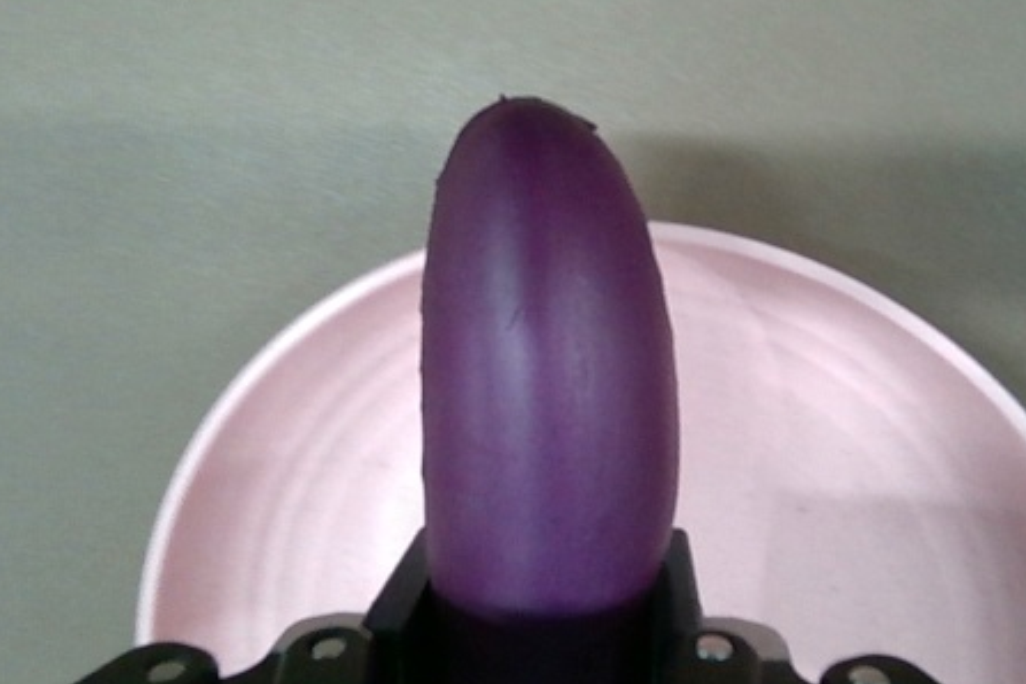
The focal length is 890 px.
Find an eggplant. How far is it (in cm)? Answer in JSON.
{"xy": [547, 336], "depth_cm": 11.0}
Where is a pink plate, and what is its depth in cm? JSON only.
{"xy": [875, 503], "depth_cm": 17.9}
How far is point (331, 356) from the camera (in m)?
0.181
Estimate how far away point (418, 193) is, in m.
0.192
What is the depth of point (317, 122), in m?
0.194
